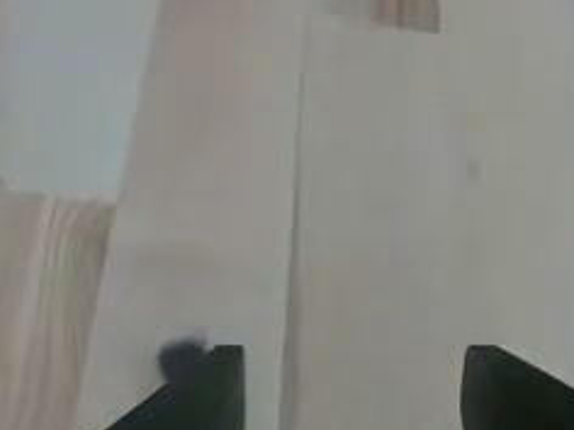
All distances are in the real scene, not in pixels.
[request] How far do you reckon the spot at pixel (x=256, y=205) is from the spot at pixel (x=32, y=261)? Roughly is fine. Write numbers in words.
[reply] two inches
[request] Give me the range from the camera to the spot at pixel (x=188, y=6). Roughly is fine. Write numbers in words.
[reply] nine inches
[request] Work out how far the spot at pixel (x=271, y=108) is from the camera's viewpoint. Roughly is fine. Write numbers in words.
[reply] nine inches
[request] How far apart are the spot at pixel (x=271, y=108) and the spot at pixel (x=98, y=370) in real space, point to point? Roughly is fine. Write numbers in words.
[reply] three inches
[request] Quick check: how far is the spot at pixel (x=30, y=52) from the spot at pixel (x=188, y=6)? Roughly is fine. Write numbers in words.
[reply] two inches
